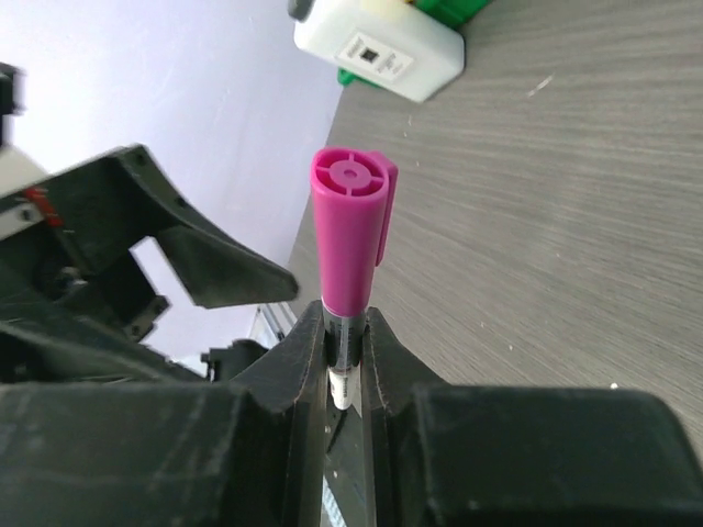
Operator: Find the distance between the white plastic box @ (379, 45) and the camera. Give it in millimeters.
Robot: ~410 millimeters
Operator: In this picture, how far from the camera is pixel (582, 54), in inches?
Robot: ~12.6 inches
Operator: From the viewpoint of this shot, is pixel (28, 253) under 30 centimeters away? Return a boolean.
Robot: True
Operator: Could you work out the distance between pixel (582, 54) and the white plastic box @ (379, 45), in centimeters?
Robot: ~18.0 centimeters
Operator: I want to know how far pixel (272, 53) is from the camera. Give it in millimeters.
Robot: ~699 millimeters
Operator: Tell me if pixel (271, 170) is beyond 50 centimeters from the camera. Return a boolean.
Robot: True
